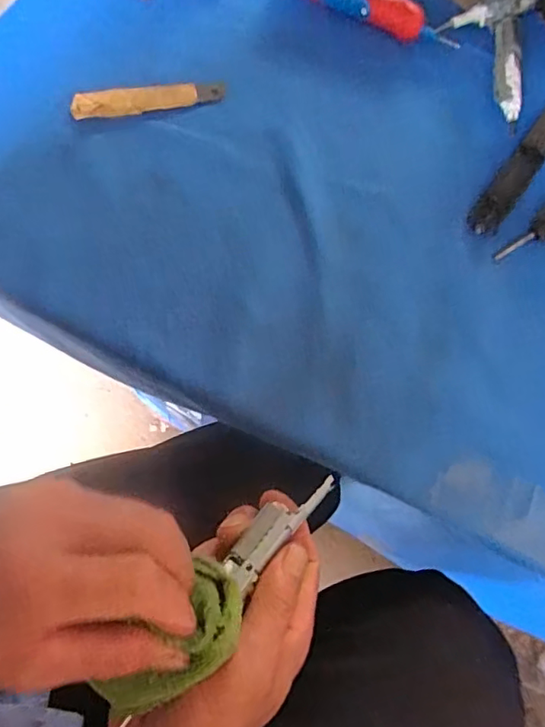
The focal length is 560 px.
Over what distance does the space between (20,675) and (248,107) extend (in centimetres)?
39.5

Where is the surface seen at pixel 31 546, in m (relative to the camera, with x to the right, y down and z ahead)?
(-0.091, 0.070, 0.215)

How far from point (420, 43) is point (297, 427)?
1.052ft

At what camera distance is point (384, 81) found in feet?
1.435

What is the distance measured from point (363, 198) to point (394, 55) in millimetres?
129

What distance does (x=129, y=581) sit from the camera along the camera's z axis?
0.693 feet

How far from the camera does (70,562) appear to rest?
0.695 ft

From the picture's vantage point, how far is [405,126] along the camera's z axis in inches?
16.69

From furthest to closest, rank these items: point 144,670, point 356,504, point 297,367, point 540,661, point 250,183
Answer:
point 540,661
point 356,504
point 250,183
point 297,367
point 144,670

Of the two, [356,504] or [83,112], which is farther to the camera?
[356,504]

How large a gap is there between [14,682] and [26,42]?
1.467 feet

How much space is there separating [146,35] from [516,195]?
1.026ft

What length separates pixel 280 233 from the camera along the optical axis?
1.331 ft

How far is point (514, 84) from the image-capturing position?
0.427m

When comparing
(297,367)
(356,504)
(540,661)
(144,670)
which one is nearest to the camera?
(144,670)

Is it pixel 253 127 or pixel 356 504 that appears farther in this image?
pixel 356 504

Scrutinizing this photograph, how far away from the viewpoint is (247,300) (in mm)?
384

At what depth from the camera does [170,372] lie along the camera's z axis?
35.8 cm

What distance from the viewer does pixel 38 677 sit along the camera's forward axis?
0.747ft

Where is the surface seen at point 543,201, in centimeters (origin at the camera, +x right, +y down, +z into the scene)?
(19.3, -11.5, 39.9)

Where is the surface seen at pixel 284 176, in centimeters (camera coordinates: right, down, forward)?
(0.9, -13.8, 42.2)

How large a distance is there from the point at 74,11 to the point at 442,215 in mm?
339

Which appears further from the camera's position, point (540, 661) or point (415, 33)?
point (540, 661)
